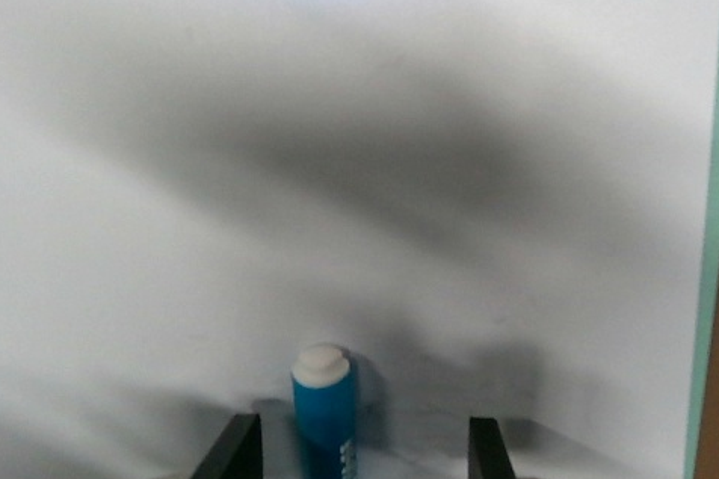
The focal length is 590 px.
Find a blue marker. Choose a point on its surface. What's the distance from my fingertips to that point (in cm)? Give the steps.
Where the fingertips would meet: at (368, 448), depth ~ 16.4 cm
Blue marker: at (324, 467), depth ~ 15.7 cm
Forward = object depth - fingertip depth = 15.7 - 16.4 = -0.7 cm
Right of the fingertips ~ -1.2 cm
Down from the fingertips ~ 0.3 cm
Distance = sqrt(forward**2 + right**2 + down**2) = sqrt((-0.7)**2 + (-1.2)**2 + 0.3**2) = 1.4 cm
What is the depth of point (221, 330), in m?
0.160
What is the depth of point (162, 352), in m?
0.163
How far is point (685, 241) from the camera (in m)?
0.149
